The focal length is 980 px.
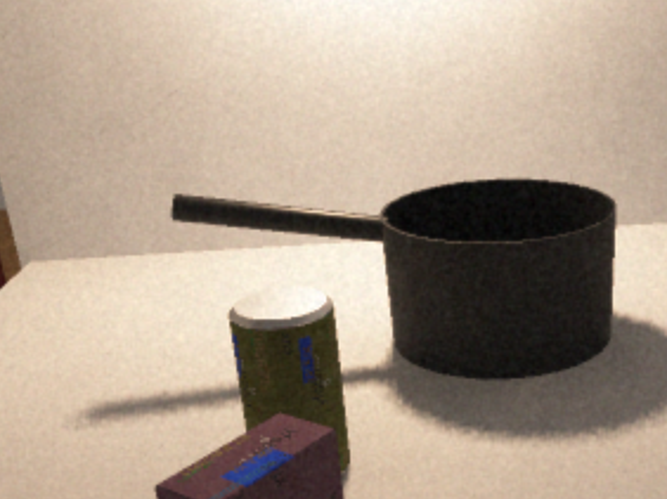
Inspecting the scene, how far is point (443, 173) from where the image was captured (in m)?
1.130

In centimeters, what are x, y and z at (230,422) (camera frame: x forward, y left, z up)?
(75.0, 7.7, -13.0)

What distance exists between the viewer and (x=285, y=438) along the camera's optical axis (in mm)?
533

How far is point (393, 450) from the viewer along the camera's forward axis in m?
0.681

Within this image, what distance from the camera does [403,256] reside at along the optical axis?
78.7 centimetres

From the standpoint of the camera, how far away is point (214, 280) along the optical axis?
107.4 cm

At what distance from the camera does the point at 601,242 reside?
76.7 centimetres

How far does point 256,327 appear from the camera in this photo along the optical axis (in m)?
0.607

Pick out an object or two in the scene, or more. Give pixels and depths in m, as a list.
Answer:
- pot (467, 284): 0.752 m
- can (289, 360): 0.611 m

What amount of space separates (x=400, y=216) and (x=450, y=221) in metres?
0.063

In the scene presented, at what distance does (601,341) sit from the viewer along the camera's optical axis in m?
0.799

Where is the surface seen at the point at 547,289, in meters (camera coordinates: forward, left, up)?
(0.748, -0.165, -0.030)
